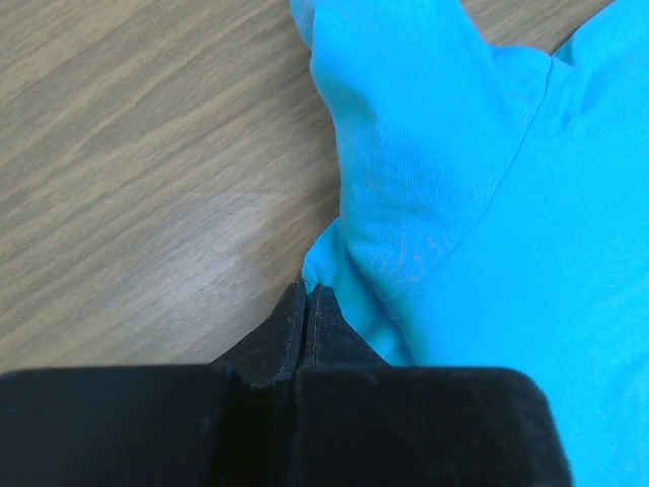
1. need distance the spot at x=184, y=214 to the spot at x=260, y=372
(Unit: inches)
3.7 inches
2. Is the spot at x=246, y=55 less than 10 inches from the camera?
Yes
3. What's the distance to the spot at x=381, y=160 from the camera position? (Unit: inches)
4.5 inches
4. Along the viewing direction, how far away is the spot at x=54, y=201? (Unit: inches)
5.7 inches
